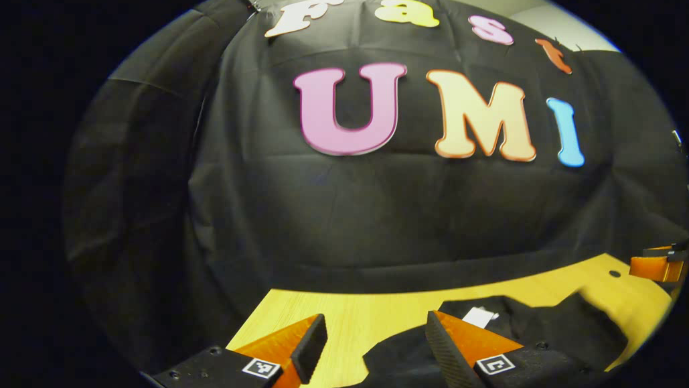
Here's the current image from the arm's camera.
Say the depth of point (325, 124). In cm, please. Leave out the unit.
49.8
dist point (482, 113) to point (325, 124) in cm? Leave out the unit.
40.4
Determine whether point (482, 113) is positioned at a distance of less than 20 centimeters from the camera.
No.
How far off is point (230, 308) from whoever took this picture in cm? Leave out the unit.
53.0
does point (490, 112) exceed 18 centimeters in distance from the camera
Yes.
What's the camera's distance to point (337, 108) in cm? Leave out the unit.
49.0
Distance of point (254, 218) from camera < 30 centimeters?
No.
